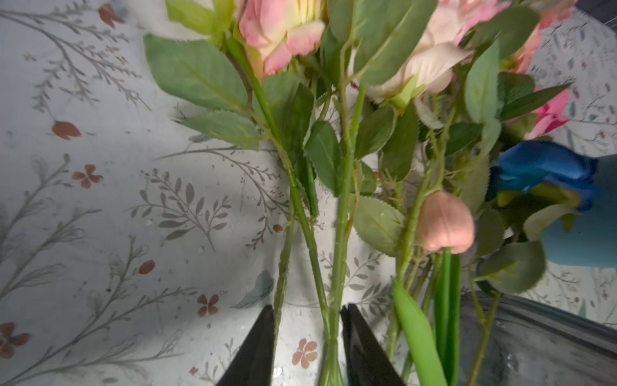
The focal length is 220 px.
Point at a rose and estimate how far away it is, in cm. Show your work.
Position in the image: (281, 26)
Opposite edges: (244, 37), (320, 37)
Apparent size = 320 - 244 = 76 px
Actual size ≈ 4.4 cm
Depth = focal length · actual size / apparent size = 220 · 4.4 / 76 = 12.7 cm
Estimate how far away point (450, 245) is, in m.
0.143
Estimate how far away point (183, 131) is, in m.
0.137
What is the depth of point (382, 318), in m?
0.162
